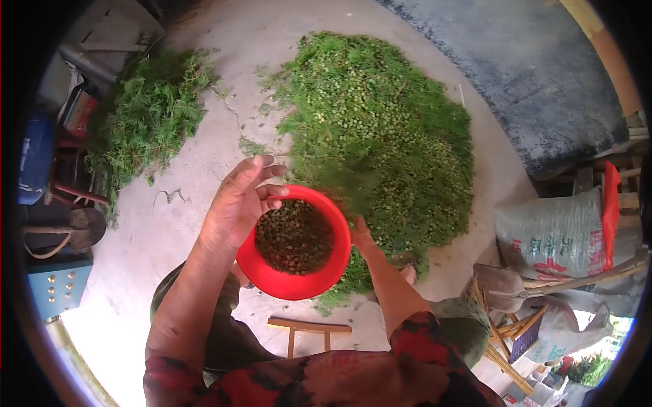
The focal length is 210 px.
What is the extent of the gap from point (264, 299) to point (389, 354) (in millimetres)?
572

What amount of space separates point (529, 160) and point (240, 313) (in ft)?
6.002

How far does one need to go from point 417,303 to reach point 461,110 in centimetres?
90.0

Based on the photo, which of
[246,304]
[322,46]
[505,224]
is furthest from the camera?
[505,224]

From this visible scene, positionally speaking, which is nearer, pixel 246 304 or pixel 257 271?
pixel 257 271

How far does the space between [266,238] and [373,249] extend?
0.951 ft

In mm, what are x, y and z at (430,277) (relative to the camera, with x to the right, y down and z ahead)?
(397, 334, 796)

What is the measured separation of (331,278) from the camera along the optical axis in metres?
0.481

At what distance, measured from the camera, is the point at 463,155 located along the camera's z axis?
2.800 feet

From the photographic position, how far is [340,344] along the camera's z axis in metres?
0.685

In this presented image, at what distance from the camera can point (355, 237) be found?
548 millimetres

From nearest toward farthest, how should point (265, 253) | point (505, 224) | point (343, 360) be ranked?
point (343, 360), point (265, 253), point (505, 224)

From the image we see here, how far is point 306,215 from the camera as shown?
22.58 inches

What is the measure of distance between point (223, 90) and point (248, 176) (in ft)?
2.503

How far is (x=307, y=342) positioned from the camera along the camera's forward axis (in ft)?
2.104

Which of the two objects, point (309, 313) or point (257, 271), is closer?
point (257, 271)

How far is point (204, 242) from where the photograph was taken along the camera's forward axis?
21.3 centimetres

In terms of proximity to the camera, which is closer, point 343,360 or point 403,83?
point 343,360

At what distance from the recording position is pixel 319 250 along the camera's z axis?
1.907 ft

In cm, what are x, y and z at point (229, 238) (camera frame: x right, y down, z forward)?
(-13.5, 4.7, 23.1)

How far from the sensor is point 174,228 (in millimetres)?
651

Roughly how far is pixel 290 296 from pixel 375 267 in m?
0.208

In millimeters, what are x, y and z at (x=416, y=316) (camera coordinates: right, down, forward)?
(132, 197, 296)
